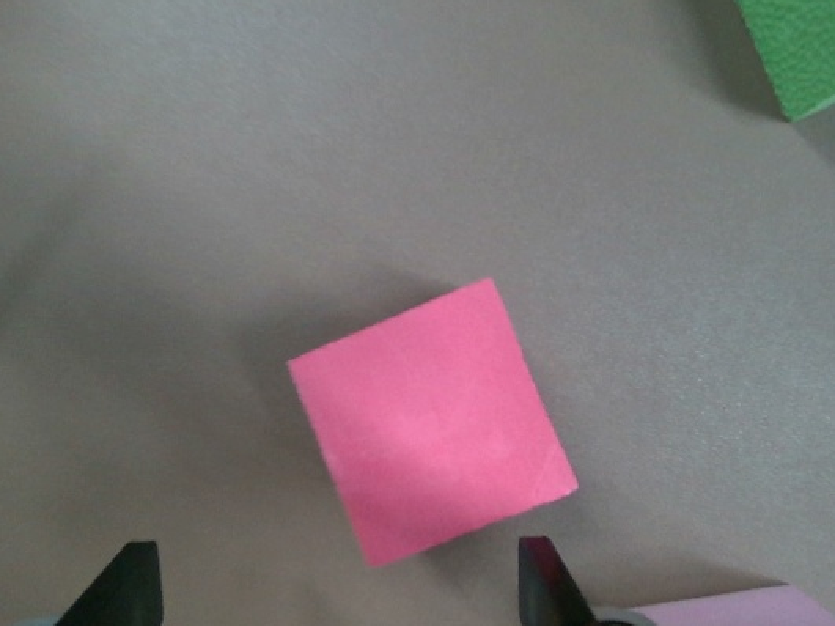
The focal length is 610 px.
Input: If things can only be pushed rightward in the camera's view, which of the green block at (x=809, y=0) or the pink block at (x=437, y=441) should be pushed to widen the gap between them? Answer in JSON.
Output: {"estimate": "the green block"}
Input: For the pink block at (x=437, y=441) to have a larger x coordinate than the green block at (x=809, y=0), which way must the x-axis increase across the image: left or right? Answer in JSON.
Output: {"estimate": "left"}
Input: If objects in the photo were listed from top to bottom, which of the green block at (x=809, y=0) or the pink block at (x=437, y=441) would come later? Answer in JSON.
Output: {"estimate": "the pink block"}
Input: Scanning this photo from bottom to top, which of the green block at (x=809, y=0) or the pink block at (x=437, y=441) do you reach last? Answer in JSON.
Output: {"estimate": "the green block"}
